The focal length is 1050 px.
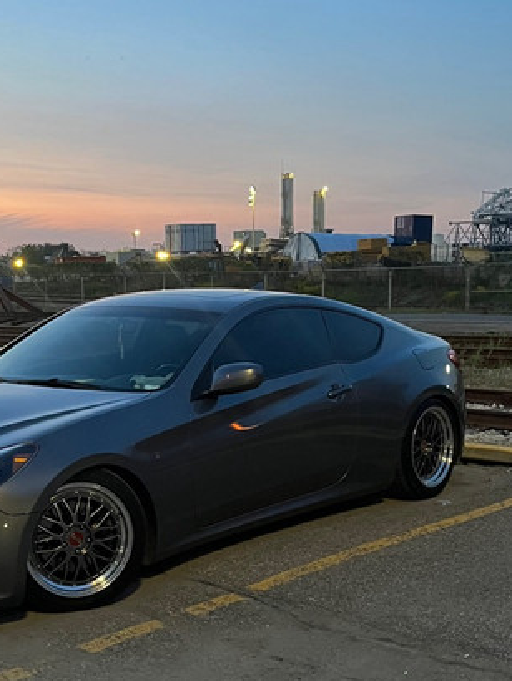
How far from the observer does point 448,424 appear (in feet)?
23.6

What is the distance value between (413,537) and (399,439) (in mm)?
784

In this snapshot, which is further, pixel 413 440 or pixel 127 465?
pixel 413 440

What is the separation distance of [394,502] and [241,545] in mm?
1458

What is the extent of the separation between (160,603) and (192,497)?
22.4 inches

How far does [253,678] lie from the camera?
3997mm

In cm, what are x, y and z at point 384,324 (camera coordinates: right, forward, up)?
(83, 699, 10)

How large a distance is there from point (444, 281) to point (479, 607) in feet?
113

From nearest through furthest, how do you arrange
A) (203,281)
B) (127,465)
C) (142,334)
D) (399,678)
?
(399,678) → (127,465) → (142,334) → (203,281)

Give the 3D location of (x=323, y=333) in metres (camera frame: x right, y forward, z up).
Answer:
(0.40, 6.41, 0.04)

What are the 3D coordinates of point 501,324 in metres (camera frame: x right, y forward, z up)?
(6.22, 27.67, 0.36)

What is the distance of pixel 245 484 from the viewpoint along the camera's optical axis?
548 cm

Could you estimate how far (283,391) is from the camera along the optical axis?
19.0 ft

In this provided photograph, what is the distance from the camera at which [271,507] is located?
5723 millimetres

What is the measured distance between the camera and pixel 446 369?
7.15m

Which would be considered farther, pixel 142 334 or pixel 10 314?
pixel 10 314

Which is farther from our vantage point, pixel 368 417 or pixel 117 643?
pixel 368 417

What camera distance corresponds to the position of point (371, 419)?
21.0 feet

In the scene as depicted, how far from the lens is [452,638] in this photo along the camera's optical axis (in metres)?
4.48

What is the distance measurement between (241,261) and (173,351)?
54.9 meters

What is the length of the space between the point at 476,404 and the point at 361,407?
17.2 ft

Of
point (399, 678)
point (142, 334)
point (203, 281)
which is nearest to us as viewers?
point (399, 678)

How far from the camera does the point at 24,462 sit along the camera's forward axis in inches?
177
